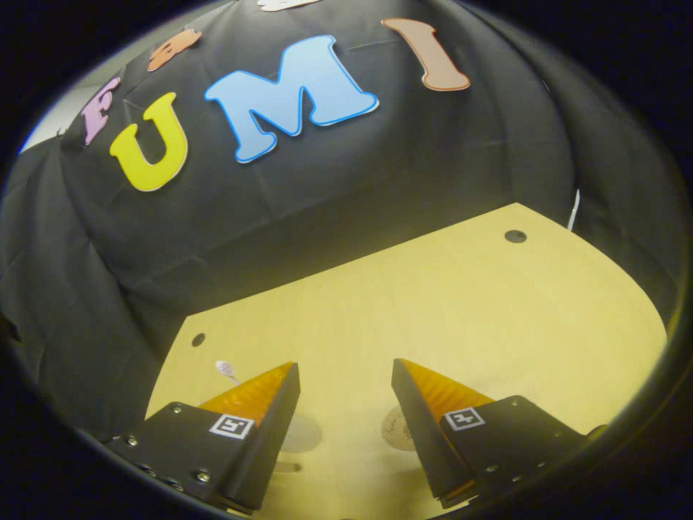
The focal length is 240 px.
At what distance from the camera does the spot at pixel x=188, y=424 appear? Somewhere near 51 mm.
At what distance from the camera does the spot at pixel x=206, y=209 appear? Somewhere near 560 mm.
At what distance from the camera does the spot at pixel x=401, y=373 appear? Somewhere near 129 mm.
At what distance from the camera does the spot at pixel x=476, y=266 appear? Somewhere near 422 mm.
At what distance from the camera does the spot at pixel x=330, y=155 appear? Somewhere near 479 mm.
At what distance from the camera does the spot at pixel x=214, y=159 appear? Somewhere near 478 mm.
